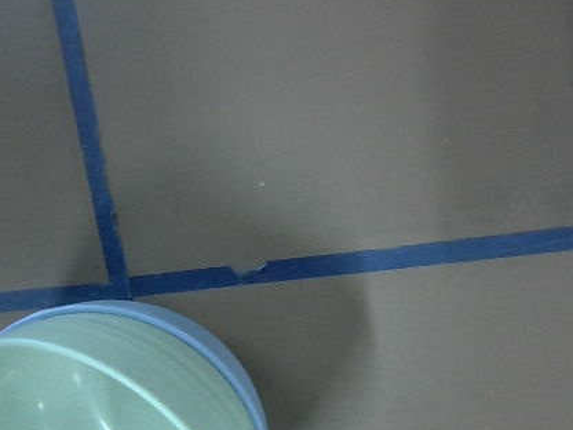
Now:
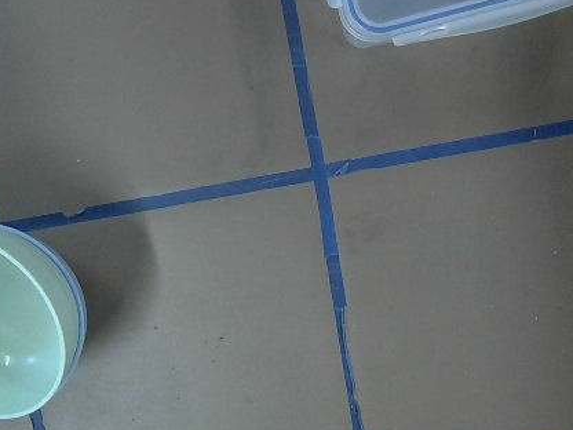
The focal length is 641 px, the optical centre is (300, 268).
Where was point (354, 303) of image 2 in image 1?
out of view
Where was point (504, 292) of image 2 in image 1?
out of view
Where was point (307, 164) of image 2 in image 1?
out of view
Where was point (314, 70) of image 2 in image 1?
out of view
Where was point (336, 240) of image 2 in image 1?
out of view
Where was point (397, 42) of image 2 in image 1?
out of view
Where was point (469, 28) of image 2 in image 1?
out of view
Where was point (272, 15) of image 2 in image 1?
out of view
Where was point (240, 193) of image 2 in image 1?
[535, 254]
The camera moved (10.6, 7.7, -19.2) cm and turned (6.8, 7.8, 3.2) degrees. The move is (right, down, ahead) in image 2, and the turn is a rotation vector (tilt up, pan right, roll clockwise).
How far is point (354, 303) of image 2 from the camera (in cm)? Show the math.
Same point in image 1: out of view, so can't triangulate
Depth ~ 48.2 cm
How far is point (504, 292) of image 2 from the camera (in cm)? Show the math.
Same point in image 1: out of view, so can't triangulate
Depth ~ 48.0 cm
